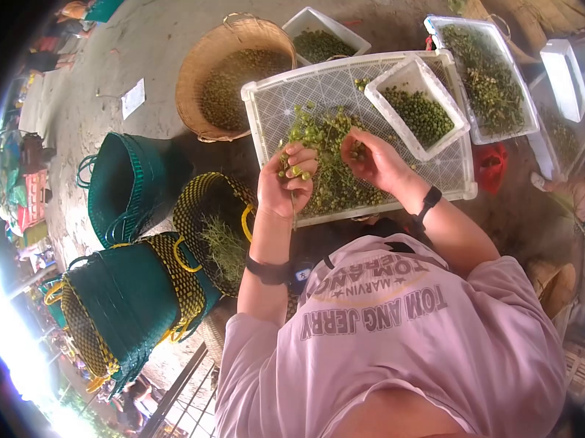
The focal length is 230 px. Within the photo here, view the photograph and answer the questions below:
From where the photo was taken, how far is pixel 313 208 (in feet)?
2.861

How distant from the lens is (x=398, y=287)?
0.212 meters

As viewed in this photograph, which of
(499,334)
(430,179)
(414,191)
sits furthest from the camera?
(430,179)

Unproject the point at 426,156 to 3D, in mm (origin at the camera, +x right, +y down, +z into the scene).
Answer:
(438, -217, 629)

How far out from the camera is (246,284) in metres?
0.382

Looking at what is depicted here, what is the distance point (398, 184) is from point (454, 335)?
25.5 centimetres

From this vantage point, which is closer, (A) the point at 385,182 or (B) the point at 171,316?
(A) the point at 385,182

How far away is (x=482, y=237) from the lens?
263 mm

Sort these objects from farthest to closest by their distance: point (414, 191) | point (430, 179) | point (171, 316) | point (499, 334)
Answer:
point (171, 316) → point (430, 179) → point (414, 191) → point (499, 334)

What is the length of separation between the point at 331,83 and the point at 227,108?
1.938ft

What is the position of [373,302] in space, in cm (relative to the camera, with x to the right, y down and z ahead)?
(8.6, 9.1, 22.1)

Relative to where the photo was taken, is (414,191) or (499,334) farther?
(414,191)

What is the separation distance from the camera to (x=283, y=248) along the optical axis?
375mm

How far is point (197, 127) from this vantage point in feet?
3.145

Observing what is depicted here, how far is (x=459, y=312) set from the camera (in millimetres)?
159

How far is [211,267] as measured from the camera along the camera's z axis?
1247mm

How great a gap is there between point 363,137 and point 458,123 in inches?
21.71

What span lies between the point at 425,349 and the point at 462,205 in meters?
1.326

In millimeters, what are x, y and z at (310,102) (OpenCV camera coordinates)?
(57, -444, 773)

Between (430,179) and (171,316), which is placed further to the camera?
(171,316)

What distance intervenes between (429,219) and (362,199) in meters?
0.513

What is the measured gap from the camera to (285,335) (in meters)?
0.232

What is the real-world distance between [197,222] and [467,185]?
1.453 m
